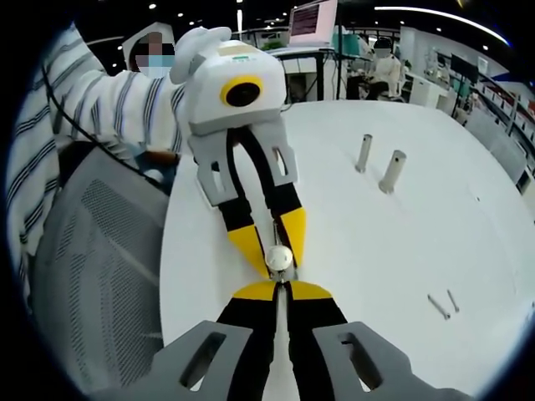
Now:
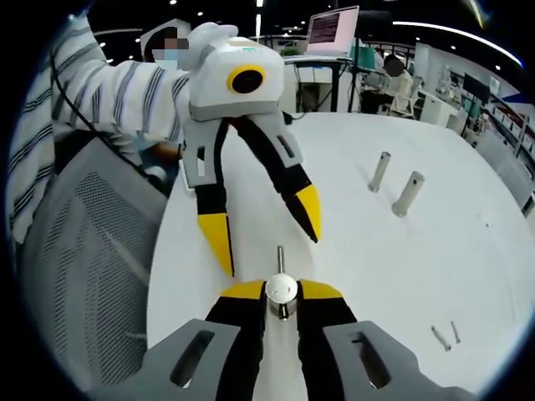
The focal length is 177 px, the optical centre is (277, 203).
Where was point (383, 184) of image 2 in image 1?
[368, 164]
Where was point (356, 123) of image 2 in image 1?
[342, 109]
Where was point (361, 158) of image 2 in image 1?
[347, 142]
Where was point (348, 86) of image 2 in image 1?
[332, 74]
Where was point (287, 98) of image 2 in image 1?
hidden
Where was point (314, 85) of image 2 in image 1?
[300, 75]
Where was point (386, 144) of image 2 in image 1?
[371, 127]
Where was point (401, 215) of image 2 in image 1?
[388, 192]
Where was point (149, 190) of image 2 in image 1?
[151, 193]
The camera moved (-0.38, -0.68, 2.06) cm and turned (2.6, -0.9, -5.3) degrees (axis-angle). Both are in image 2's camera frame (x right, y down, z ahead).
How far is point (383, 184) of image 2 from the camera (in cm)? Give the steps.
Match in image 1: (368, 164)
Lens distortion: too large to triangulate
Depth by eye ≈ 24.5 cm
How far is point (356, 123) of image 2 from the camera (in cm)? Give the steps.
Match in image 1: (342, 109)
Lens distortion: too large to triangulate
Depth by eye ≈ 41.0 cm
